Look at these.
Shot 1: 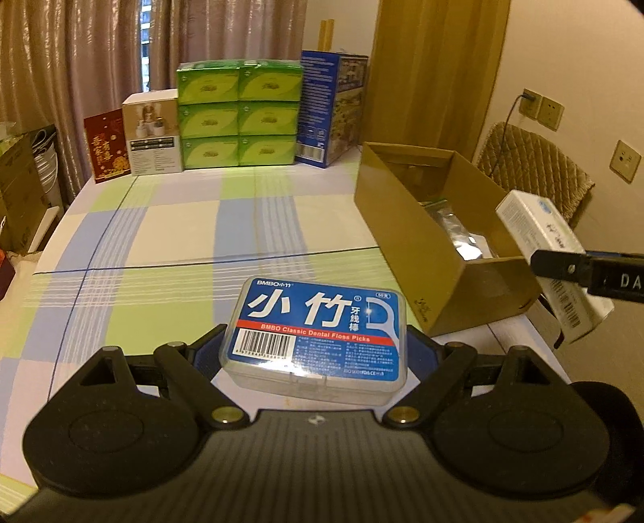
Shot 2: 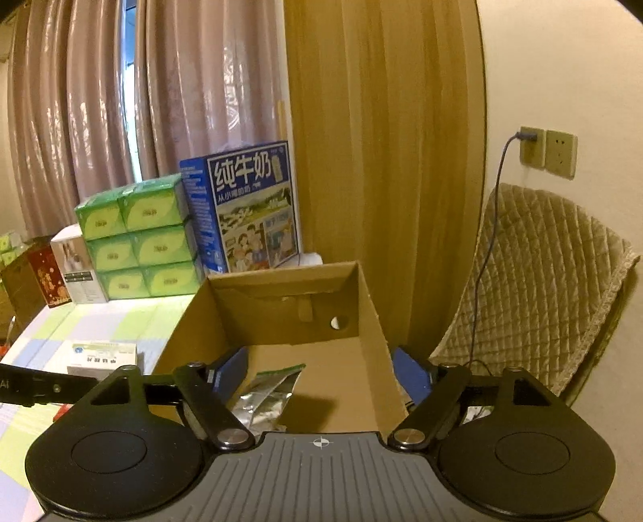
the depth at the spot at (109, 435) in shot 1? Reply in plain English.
Roughly 4.5 centimeters.
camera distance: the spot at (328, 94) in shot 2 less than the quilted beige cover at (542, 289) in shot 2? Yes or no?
no
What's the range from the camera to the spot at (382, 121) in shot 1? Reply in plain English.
The depth is 78.2 centimeters.
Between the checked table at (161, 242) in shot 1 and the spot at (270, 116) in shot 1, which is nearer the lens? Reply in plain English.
The checked table at (161, 242) in shot 1, I think.
